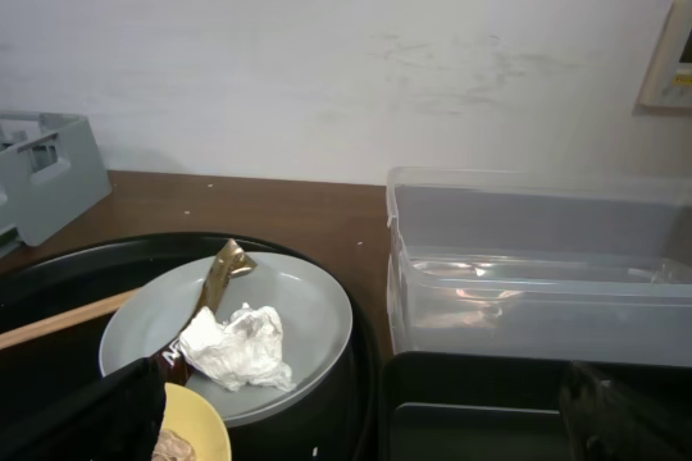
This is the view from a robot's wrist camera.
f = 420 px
Q1. Report fingertip-to-plate seen at (300, 301) range.
Options: 13 centimeters | 19 centimeters | 28 centimeters | 42 centimeters
A1. 28 centimeters

Q2. How far must you still advance to be level with the tissue seen at (238, 346)?
Options: 9 centimeters | 5 centimeters | 17 centimeters | 32 centimeters
A2. 17 centimeters

Q3. How much lateral travel brings the tool tip in line with the tissue seen at (238, 346)?
Options: right: 9 centimeters | left: 9 centimeters
A3. left: 9 centimeters

Q4. lateral offset of the tub seen at (569, 243) from the gripper fingers?
Options: left: 22 centimeters | right: 22 centimeters
A4. right: 22 centimeters

Q5. Please estimate how far the tub seen at (569, 243) lies ahead of the gripper tips along its pointing axis.
Options: 16 centimeters | 68 centimeters | 141 centimeters | 33 centimeters
A5. 33 centimeters

